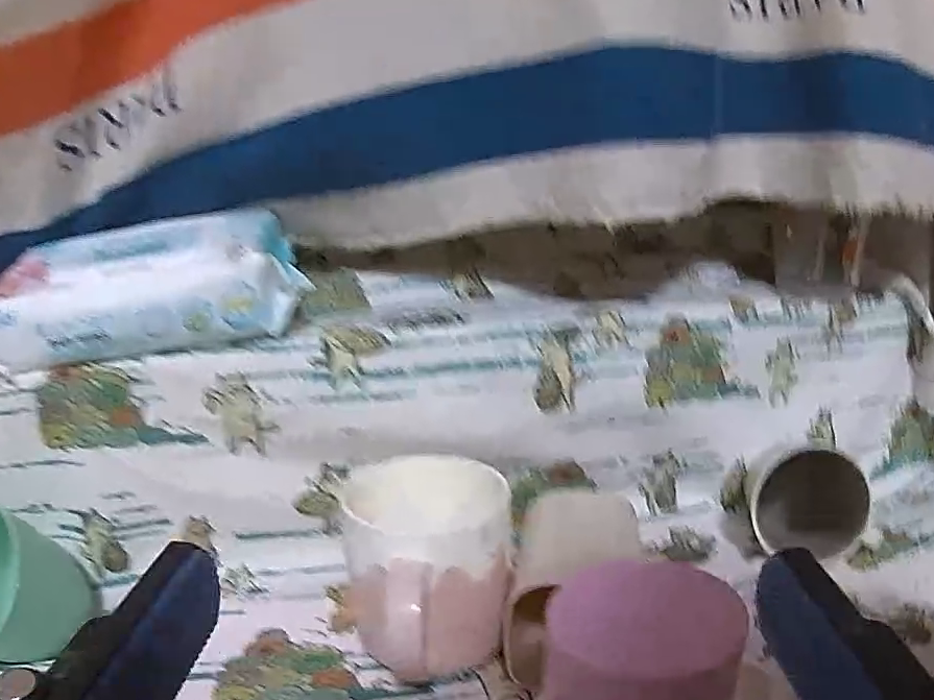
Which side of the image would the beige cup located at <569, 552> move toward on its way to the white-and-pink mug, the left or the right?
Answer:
left
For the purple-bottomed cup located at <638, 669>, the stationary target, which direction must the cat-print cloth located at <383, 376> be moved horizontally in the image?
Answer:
right
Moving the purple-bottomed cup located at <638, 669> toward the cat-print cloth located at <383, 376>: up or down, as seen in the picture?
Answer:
up
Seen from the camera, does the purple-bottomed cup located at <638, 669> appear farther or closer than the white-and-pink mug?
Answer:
closer
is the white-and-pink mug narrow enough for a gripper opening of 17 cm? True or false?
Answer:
true
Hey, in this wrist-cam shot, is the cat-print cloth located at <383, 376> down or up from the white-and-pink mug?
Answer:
up
